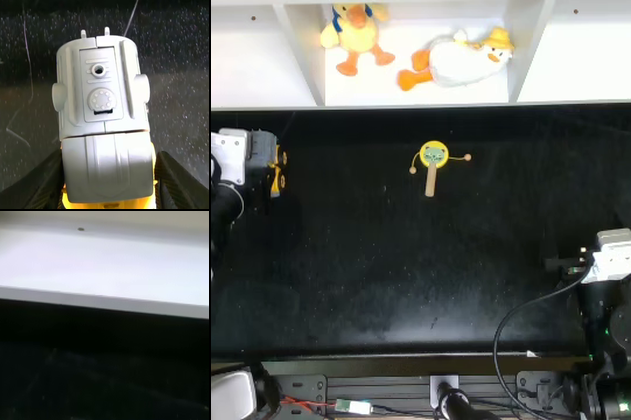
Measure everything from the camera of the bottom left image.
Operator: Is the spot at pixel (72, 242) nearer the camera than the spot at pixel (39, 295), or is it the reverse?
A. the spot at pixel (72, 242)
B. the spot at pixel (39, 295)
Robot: B. the spot at pixel (39, 295)
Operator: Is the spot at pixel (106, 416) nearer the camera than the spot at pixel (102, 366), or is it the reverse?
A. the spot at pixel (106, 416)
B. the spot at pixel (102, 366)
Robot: A. the spot at pixel (106, 416)
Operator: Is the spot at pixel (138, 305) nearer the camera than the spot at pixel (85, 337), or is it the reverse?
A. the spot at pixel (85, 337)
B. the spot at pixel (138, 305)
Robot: B. the spot at pixel (138, 305)
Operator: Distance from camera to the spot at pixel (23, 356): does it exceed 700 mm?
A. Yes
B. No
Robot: B. No
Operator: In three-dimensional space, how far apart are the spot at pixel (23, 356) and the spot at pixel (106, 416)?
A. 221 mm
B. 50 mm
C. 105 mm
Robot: C. 105 mm
